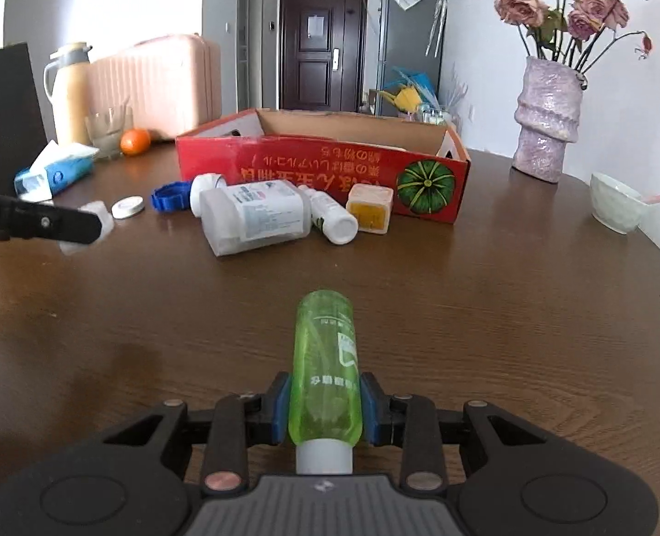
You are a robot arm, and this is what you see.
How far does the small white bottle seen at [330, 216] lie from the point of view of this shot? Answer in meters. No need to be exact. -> roughly 0.29 meters
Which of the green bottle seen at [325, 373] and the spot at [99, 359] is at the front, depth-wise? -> the green bottle seen at [325, 373]
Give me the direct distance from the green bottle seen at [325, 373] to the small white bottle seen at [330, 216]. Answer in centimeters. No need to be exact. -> roughly 18 centimeters
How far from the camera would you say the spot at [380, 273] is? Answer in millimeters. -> roughly 266 millimeters
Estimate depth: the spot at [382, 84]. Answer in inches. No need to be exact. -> roughly 109 inches
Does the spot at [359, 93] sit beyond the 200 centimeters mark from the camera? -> yes
